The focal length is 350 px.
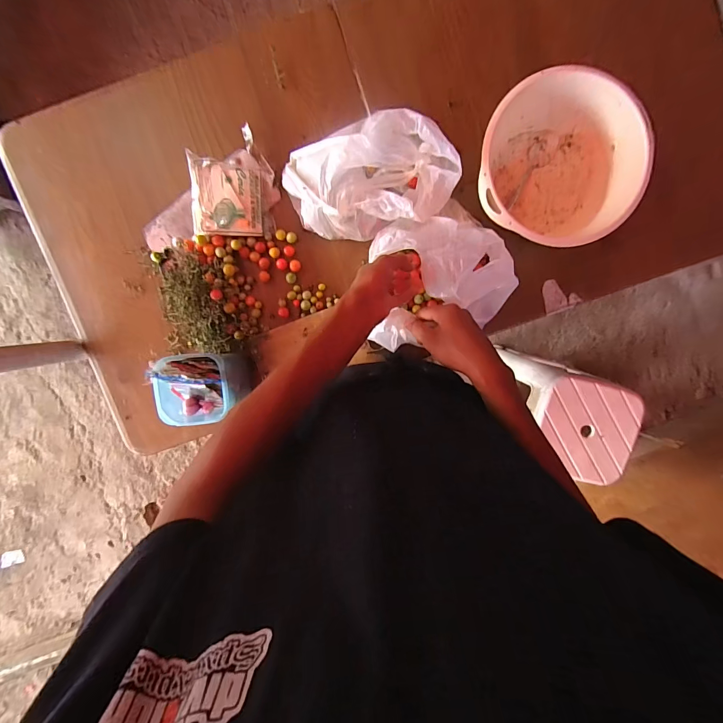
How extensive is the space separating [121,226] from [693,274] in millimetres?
1931

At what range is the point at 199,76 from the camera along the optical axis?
1.942 feet

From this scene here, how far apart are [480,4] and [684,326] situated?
4.851 feet

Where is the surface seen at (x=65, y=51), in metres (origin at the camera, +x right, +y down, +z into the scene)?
(-1.062, -1.113, 1.275)

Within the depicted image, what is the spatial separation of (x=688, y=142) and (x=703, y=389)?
4.113ft

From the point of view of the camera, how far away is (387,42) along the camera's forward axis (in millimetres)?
593

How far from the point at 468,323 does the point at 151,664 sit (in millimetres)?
382

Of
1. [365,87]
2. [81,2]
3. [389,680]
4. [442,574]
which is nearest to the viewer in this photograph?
[389,680]

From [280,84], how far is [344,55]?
0.381ft

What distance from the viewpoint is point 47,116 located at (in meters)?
0.58

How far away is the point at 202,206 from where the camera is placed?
0.58m

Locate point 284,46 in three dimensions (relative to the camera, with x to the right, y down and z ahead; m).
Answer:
(-0.126, -0.512, 0.577)

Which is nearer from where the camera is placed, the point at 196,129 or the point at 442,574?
the point at 442,574

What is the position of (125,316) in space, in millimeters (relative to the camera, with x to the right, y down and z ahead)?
(-417, -79, 628)

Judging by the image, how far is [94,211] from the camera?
0.61m

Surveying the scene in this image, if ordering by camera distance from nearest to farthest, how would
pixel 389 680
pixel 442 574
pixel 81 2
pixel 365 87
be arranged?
pixel 389 680, pixel 442 574, pixel 365 87, pixel 81 2

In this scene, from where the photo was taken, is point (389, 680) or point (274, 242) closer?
point (389, 680)

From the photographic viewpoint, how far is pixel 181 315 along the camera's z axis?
57.9 centimetres

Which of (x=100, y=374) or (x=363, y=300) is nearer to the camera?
(x=363, y=300)

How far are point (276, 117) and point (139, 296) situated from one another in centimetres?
38.8

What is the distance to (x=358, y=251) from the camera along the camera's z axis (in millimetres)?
618

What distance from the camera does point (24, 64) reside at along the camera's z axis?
4.058 ft

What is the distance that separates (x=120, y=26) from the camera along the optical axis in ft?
4.20
